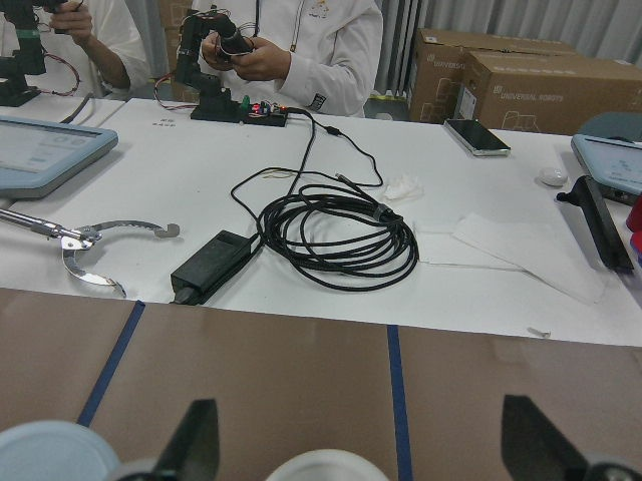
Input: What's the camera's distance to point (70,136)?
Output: 80.1 centimetres
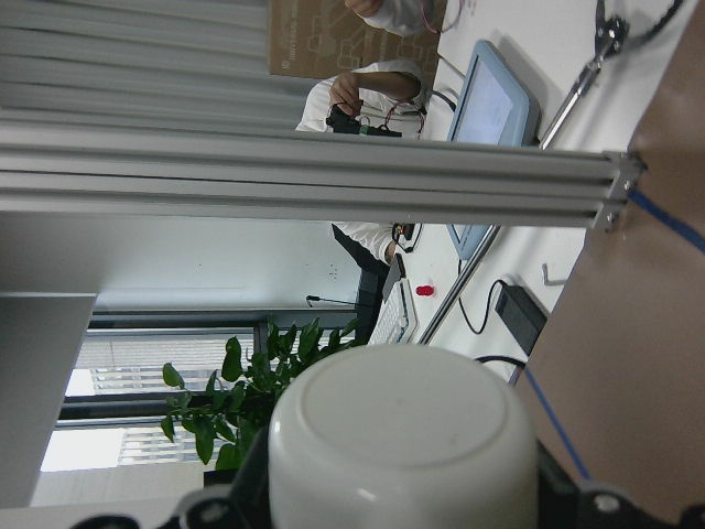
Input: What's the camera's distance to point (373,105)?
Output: 138.1 centimetres
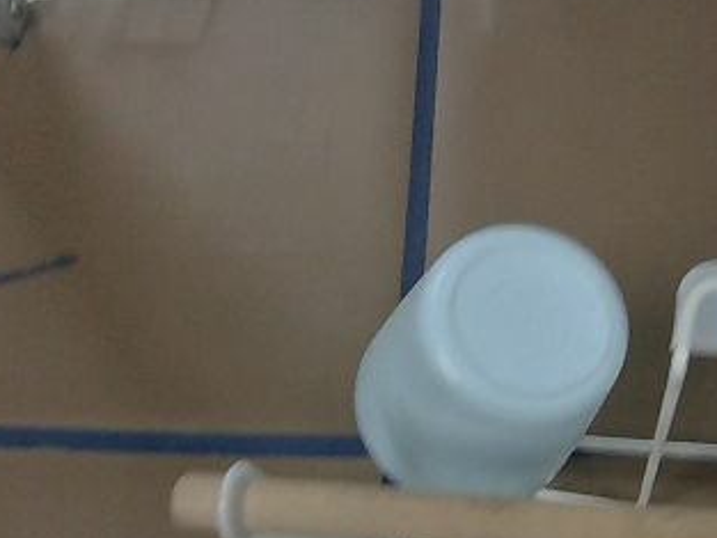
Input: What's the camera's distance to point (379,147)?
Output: 49.8 centimetres
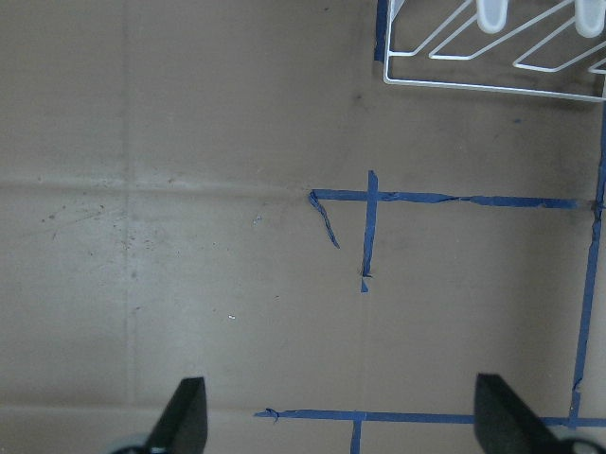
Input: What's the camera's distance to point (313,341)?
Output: 47.4 centimetres
